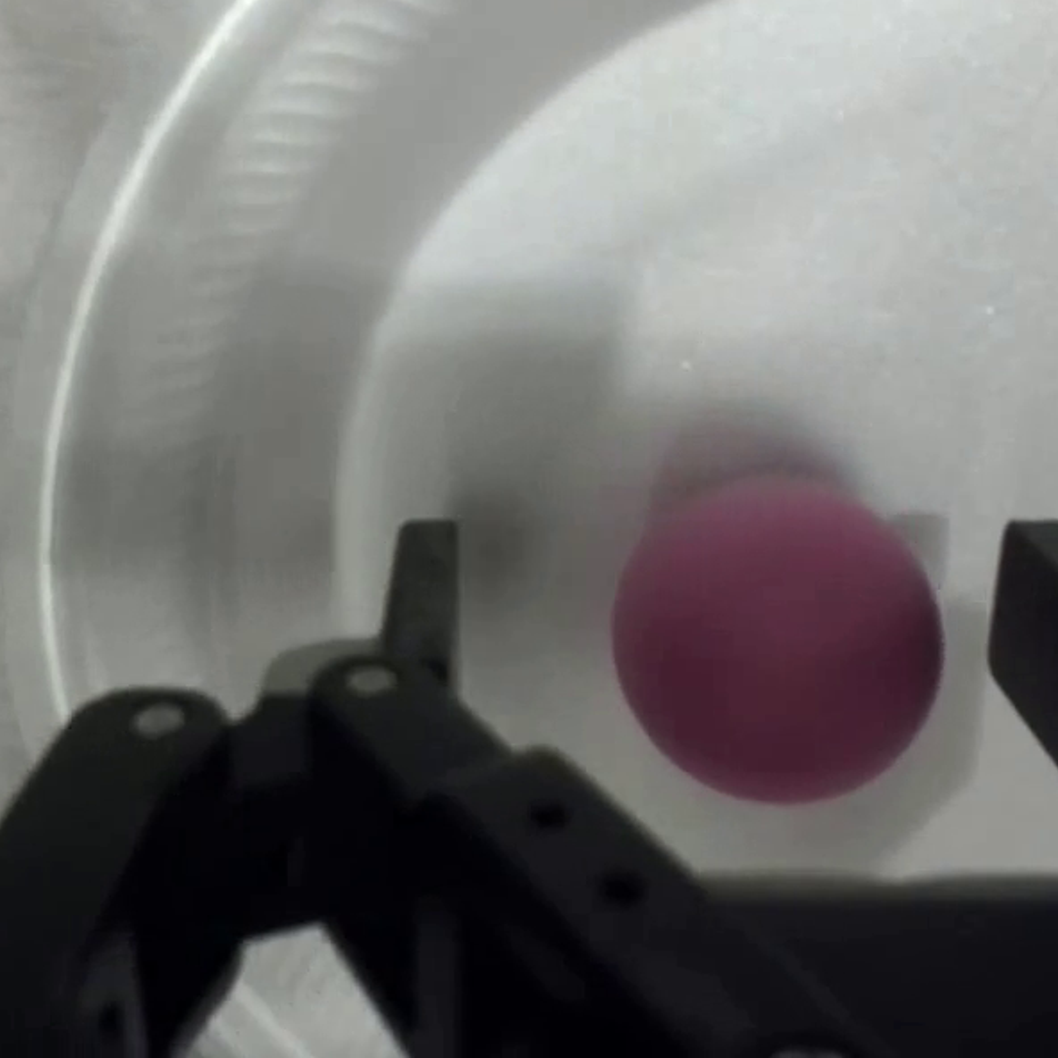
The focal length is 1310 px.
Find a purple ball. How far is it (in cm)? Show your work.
Position in the image: (778, 613)
Edge pixels: (717, 489), (839, 795)
Apparent span = √((839 − 717)² + (795 − 489)²) = 329 px
True span ≈ 4.1 cm
Depth = focal length × true span ÷ apparent span = 1310 × 4.1 ÷ 329 = 16.3 cm
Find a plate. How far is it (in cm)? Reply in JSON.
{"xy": [951, 140], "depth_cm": 16.8}
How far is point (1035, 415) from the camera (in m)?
0.18
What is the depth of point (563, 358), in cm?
17.4
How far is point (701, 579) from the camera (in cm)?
16.3
